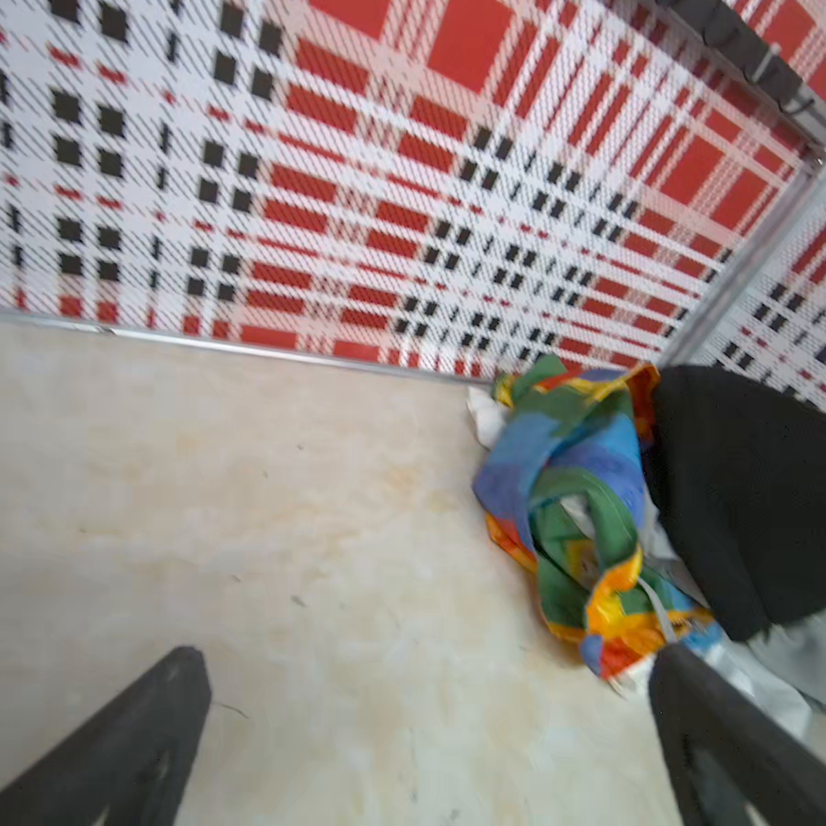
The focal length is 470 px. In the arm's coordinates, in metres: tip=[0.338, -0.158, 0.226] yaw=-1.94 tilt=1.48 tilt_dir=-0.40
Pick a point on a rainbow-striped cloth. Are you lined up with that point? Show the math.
Rainbow-striped cloth: at (564, 459)
Going straight down, the gripper lands: below the image
Error right in the image ≈ 0.166 m
Error up in the image ≈ 0.261 m
Image right, in the arm's axes = (cos(yaw), sin(yaw)) = (cos(-1.94), sin(-1.94)) = (-0.361, -0.933)
Image up, in the arm's axes = (-sin(yaw), cos(yaw)) = (0.933, -0.361)
Move = error right × image right + error up × image up = 0.166 × (-0.361, -0.933) + 0.261 × (0.933, -0.361) = (0.184, -0.249) m
Goal = tip + move = (0.338, -0.158) + (0.184, -0.249) = (0.522, -0.407) m
Length of the move = √(0.184² + (-0.249)²) = 0.310 m
Lined up (within 0.02 m)? 0.310 ≥ 0.02, so no
